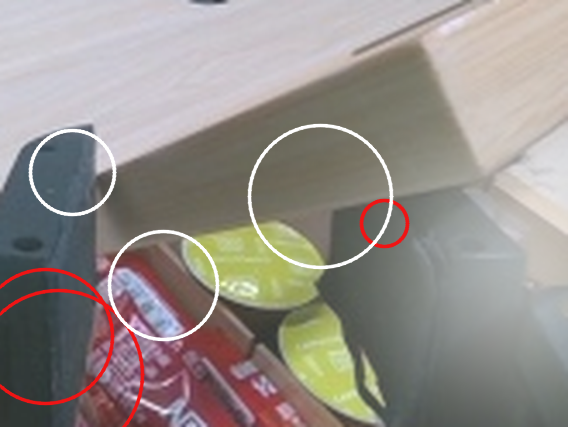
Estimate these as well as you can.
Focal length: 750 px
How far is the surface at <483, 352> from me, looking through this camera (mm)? Approx. 81 mm.
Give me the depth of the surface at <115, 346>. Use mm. Approx. 234 mm.
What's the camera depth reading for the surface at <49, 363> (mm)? Approx. 76 mm.
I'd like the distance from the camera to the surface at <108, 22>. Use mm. Approx. 493 mm.
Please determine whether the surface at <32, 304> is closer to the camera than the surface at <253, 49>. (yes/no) Yes.
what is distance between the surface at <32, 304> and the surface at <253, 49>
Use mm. Approx. 444 mm.
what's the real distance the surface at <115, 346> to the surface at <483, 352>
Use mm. Approx. 171 mm.
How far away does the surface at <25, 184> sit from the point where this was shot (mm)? Approx. 88 mm.
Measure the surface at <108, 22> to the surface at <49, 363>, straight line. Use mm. Approx. 453 mm.
